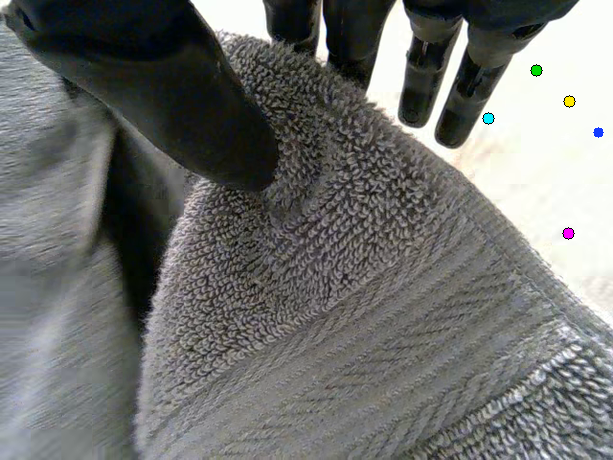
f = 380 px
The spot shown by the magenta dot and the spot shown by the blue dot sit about 168 millimetres from each other.
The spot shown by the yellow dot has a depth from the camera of 610 millimetres.
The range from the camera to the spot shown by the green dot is 653 millimetres.
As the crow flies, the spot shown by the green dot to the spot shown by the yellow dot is 85 millimetres.
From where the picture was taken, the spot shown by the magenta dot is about 552 millimetres away.
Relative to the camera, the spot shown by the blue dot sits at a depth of 575 millimetres.
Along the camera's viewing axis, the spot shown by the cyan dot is 670 millimetres out.
